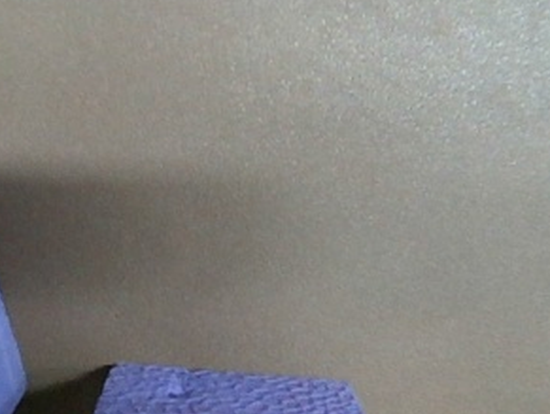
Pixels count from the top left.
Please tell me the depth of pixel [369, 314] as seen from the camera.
about 178 mm
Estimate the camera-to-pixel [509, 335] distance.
about 183 mm
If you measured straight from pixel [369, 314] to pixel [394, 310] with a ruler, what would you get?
about 6 mm
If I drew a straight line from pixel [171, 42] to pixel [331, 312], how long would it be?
about 73 mm
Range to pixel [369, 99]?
about 174 mm
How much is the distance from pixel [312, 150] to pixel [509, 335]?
about 69 mm
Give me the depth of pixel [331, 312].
about 177 mm
